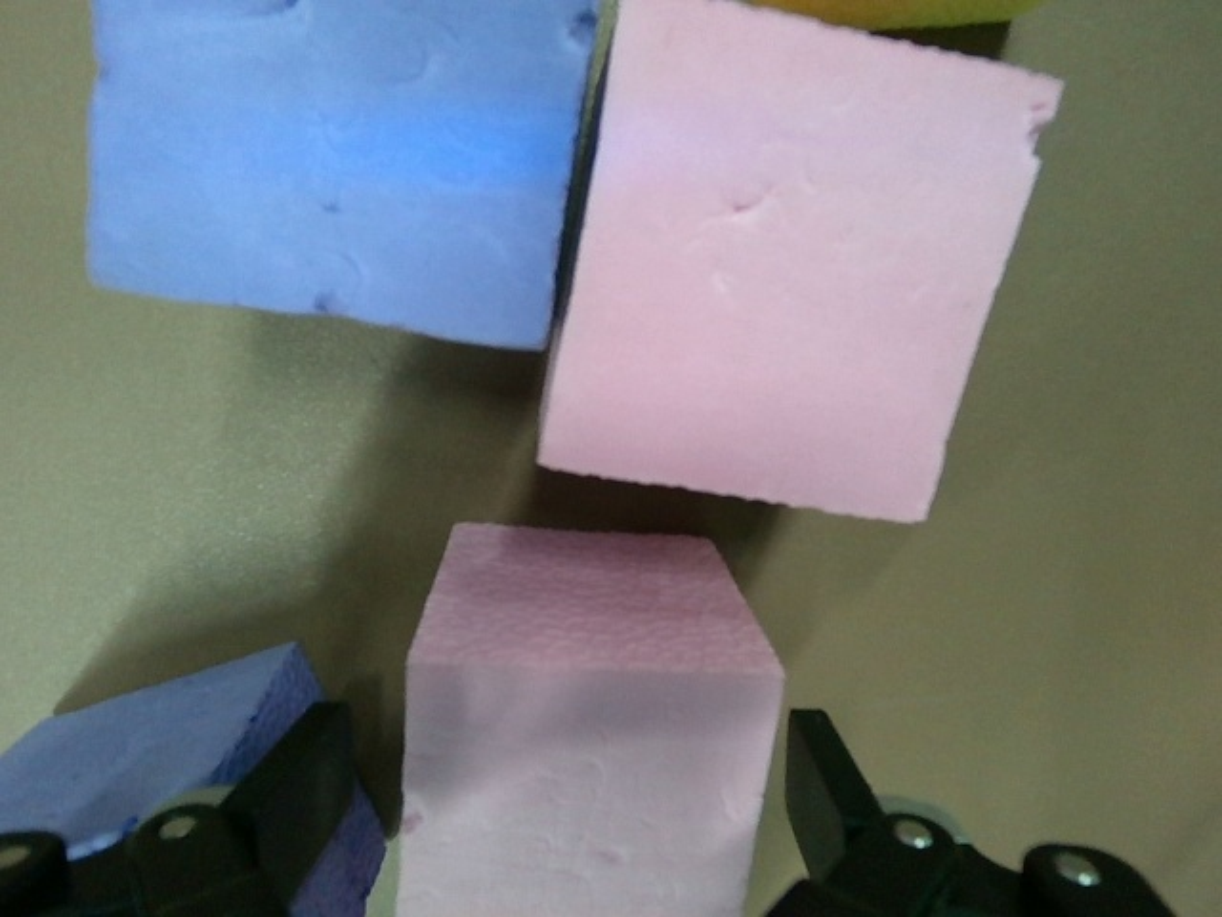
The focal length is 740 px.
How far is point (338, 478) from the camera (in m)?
0.16
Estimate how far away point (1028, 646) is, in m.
0.19
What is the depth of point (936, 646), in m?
0.19
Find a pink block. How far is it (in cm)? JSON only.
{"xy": [812, 186], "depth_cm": 9.7}
